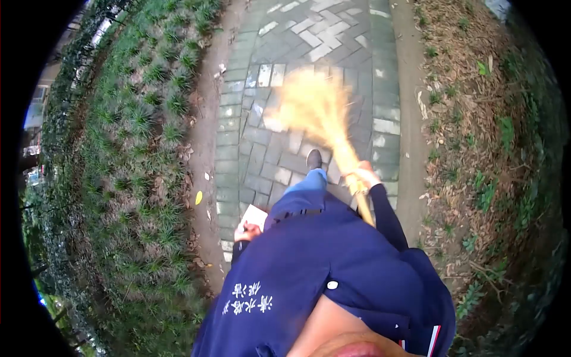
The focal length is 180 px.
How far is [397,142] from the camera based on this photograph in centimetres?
126.6

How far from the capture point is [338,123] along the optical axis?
2.506ft

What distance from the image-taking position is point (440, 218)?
4.168 feet

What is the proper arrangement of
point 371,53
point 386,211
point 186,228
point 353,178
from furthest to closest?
point 186,228 > point 371,53 > point 353,178 > point 386,211

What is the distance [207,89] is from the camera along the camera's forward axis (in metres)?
1.572

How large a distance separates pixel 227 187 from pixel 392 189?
4.573 feet

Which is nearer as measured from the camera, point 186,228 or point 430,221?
point 430,221

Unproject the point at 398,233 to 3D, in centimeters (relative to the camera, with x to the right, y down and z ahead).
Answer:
(27.7, 13.2, 44.1)

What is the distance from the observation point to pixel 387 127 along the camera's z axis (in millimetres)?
1242

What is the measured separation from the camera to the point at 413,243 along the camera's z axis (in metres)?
1.429

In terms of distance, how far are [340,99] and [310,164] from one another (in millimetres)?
558

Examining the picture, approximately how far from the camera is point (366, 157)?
129.6 cm

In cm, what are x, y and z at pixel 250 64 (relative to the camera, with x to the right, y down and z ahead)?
(-46.4, -117.4, 143.0)

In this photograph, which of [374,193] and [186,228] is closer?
[374,193]

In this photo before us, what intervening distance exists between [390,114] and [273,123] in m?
0.943

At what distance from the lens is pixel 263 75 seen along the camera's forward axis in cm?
139.5

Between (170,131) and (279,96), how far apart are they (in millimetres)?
1050

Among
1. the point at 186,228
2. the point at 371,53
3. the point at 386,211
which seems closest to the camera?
the point at 386,211

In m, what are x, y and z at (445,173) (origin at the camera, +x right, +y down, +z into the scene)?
(1.307, -0.111, 1.224)

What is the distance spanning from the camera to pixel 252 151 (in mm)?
1440

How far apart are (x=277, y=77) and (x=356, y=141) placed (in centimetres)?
86.7

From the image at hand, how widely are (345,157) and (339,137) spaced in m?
0.109
